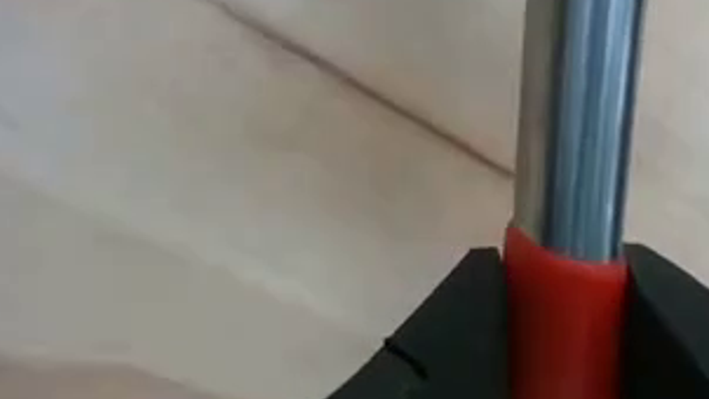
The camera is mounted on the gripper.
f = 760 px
* **closer: the point at <207, 71> or the point at <597, 320>:** The point at <597, 320>
* **estimated depth of the point at <588, 48>:** 82 millimeters
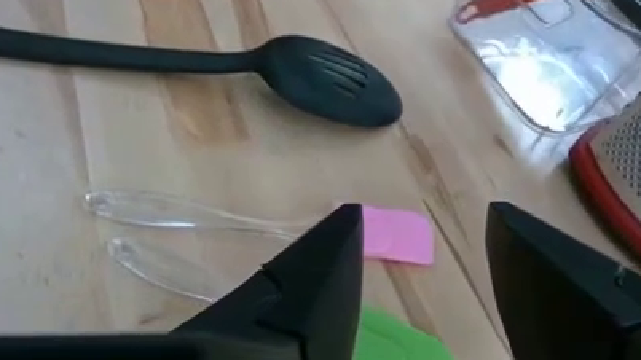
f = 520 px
* **closer: the point at <193, 244> or the point at <2, 67>:** The point at <193, 244>
* **estimated depth of the point at <319, 292>:** 69 millimeters
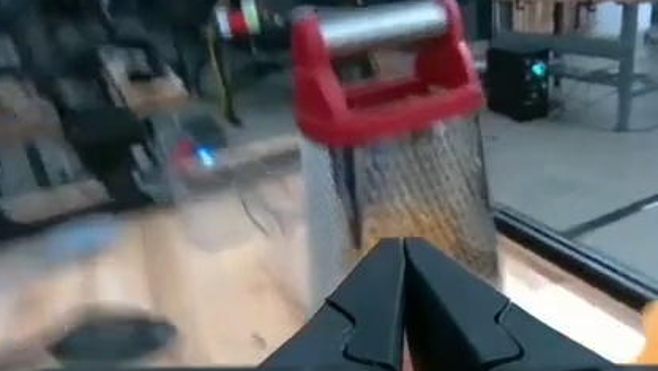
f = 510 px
* **closer: the point at <270, 340> or the point at <284, 213>:** The point at <270, 340>
* **estimated depth of the point at <643, 48>:** 3489 millimeters
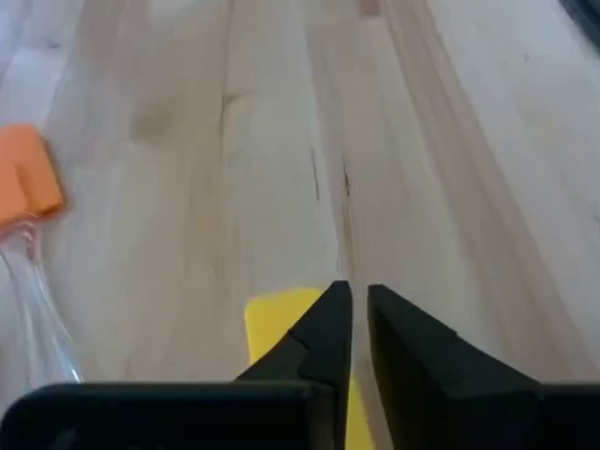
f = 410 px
* **closer: the point at <584, 163> or the point at <573, 343>:** The point at <573, 343>
* **estimated depth of the point at <300, 223>:** 155 millimeters
